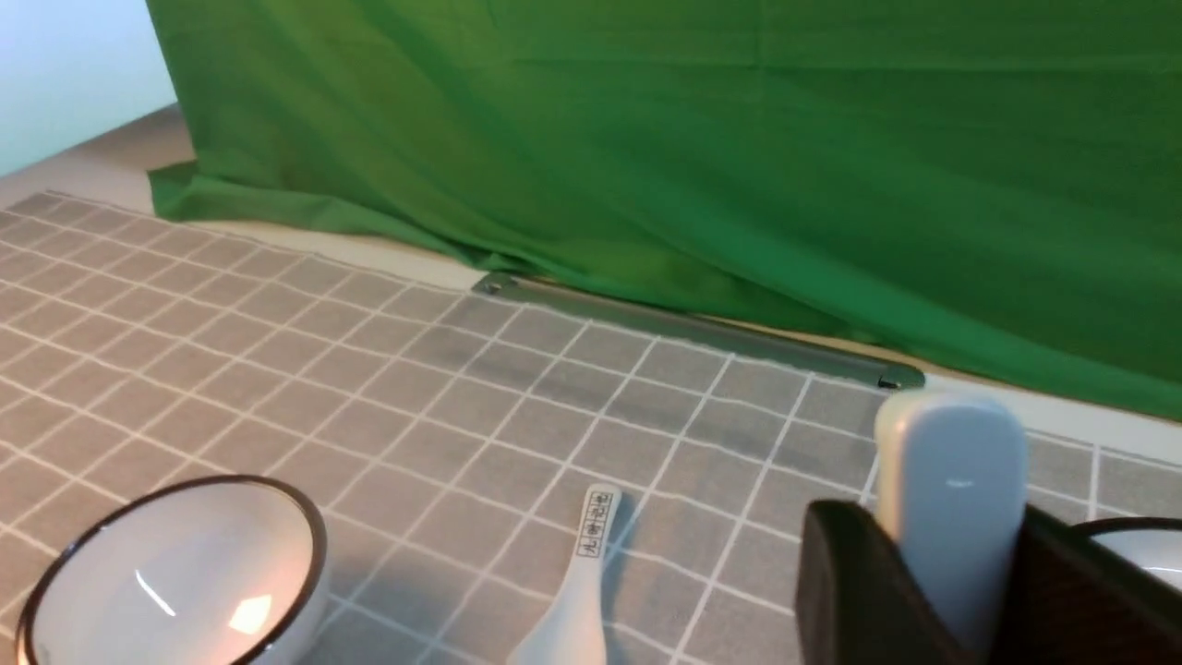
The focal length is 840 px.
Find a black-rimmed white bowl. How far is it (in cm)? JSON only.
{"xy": [186, 585], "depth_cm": 35.3}
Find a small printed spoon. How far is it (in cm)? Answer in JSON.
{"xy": [564, 640], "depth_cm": 34.1}
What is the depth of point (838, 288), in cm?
48.2
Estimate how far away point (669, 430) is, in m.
0.448
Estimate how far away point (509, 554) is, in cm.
39.1
